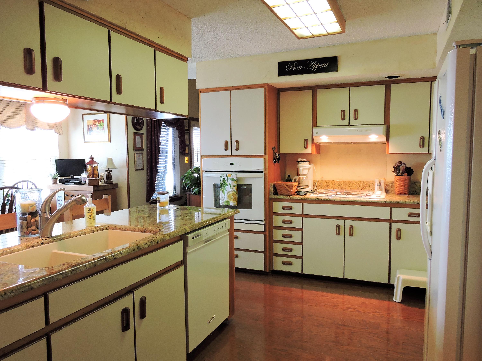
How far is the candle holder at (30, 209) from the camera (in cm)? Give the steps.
Edge pixels: (27, 189), (29, 237)
Physical span ≈ 27.3 cm
Apparent span = √((29 − 27)² + (237 − 189)²) = 48 px
Focal length ≈ 330 px
Depth = focal length × physical span ÷ apparent span = 330 × 27.3 ÷ 48 = 187.7 cm
